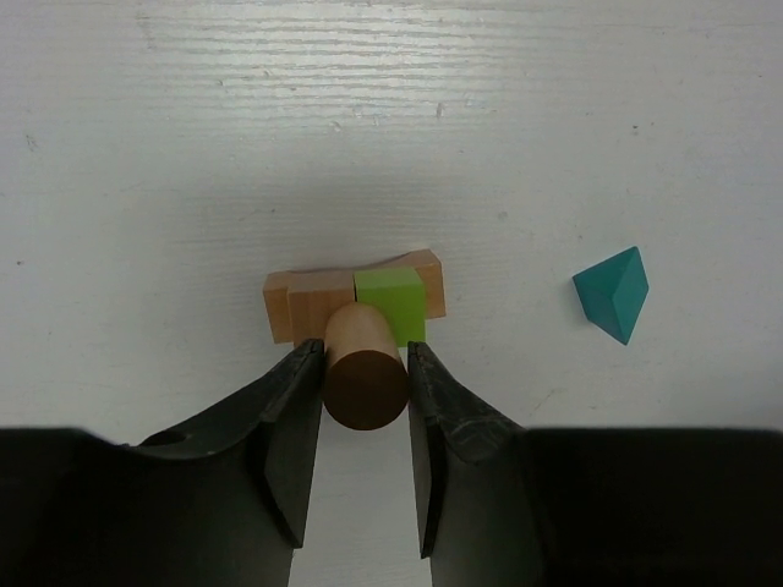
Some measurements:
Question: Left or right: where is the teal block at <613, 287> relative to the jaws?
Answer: right

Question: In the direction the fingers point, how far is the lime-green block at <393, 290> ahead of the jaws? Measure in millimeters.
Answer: 32

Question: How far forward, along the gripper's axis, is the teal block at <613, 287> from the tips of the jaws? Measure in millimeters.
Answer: 56

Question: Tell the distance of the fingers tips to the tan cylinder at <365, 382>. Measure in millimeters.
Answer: 19

